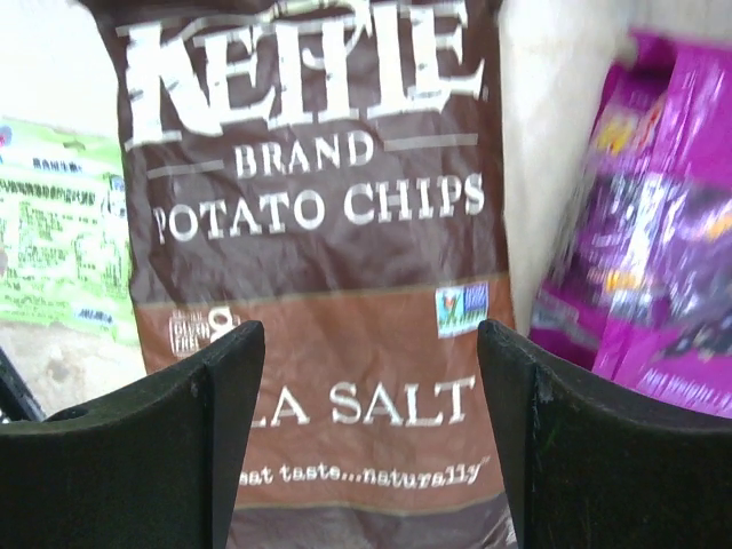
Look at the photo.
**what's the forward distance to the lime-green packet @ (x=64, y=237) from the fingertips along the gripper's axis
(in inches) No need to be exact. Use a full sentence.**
In the pointing direction, the distance still to close between the jaws and the lime-green packet @ (x=64, y=237) is 3 in.

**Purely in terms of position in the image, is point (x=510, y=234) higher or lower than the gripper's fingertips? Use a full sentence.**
In the image, point (x=510, y=234) appears higher than the gripper's fingertips.

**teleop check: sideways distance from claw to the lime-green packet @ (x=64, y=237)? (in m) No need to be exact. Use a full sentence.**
The left/right gap between the gripper fingers and the lime-green packet @ (x=64, y=237) measures 0.15 m left.

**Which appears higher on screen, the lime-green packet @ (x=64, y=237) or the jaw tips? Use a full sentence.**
In the frame, the lime-green packet @ (x=64, y=237) appears higher than the jaw tips.

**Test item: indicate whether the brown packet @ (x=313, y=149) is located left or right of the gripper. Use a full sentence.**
For alignment with the brown packet @ (x=313, y=149), the direction of travel is left.

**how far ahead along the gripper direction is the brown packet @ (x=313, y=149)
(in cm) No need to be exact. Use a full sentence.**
The fingertips would draw level with the brown packet @ (x=313, y=149) after a forward move of 6 cm.

